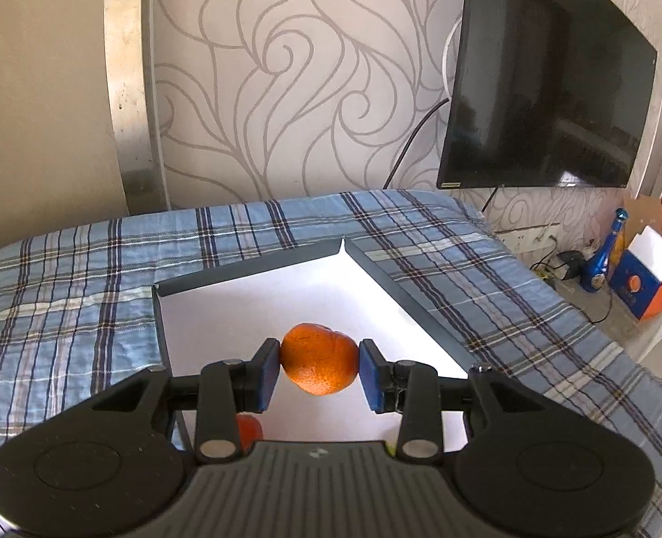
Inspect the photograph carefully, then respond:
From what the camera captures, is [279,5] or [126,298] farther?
[279,5]

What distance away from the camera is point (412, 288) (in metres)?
0.316

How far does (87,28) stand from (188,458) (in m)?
0.480

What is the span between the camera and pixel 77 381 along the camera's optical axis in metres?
0.198

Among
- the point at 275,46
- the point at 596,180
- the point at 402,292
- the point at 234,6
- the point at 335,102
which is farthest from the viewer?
the point at 596,180

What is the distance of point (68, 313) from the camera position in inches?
9.88

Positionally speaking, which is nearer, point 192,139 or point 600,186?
point 192,139

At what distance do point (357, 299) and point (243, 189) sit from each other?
0.329 metres

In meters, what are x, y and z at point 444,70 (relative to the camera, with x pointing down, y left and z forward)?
(-0.303, -0.176, 0.441)

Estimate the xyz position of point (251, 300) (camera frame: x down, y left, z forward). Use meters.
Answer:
(0.026, 0.065, 0.277)

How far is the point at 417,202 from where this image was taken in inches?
17.70

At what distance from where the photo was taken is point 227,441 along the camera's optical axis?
0.205ft

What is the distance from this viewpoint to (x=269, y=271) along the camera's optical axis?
0.934 ft

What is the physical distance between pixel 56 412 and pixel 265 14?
51.9 centimetres

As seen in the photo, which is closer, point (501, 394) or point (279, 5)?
point (501, 394)

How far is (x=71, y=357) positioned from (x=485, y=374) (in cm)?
28.8

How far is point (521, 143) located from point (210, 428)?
701 millimetres

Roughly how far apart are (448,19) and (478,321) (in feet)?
1.709

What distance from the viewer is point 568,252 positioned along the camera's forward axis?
1010 mm

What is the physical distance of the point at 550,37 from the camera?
43.5 cm

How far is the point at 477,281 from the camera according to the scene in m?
0.332

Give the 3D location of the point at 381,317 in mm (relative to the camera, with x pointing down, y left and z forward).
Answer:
(39, -41, 274)

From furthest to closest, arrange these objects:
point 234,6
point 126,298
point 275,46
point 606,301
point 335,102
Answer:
point 606,301, point 335,102, point 275,46, point 234,6, point 126,298
